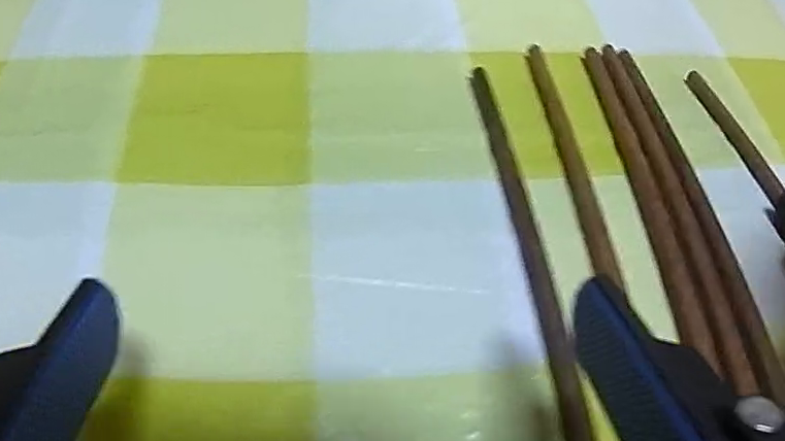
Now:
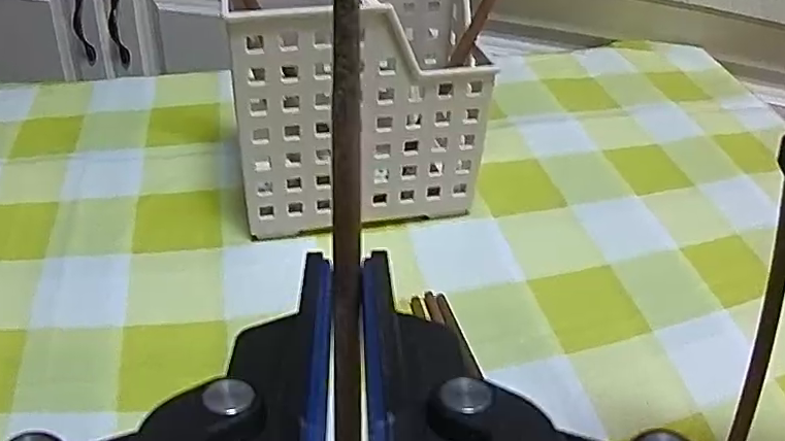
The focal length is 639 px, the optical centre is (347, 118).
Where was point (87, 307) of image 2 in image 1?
[98, 29]
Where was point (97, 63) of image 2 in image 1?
out of view
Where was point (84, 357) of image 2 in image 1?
[81, 96]
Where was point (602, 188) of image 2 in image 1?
out of view
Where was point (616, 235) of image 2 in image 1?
out of view
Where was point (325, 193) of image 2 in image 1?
out of view
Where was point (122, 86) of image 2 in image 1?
out of view
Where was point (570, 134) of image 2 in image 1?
out of view
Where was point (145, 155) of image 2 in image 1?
out of view
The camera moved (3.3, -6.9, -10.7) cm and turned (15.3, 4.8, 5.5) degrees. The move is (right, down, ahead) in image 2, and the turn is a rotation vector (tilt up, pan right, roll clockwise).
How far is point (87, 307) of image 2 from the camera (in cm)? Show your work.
In image 1: (98, 29)
Lens distortion: too large to triangulate
Depth by eye ≈ 32.3 cm
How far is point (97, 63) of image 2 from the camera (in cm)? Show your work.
In image 1: out of view, so can't triangulate
Depth by eye ≈ 91.6 cm
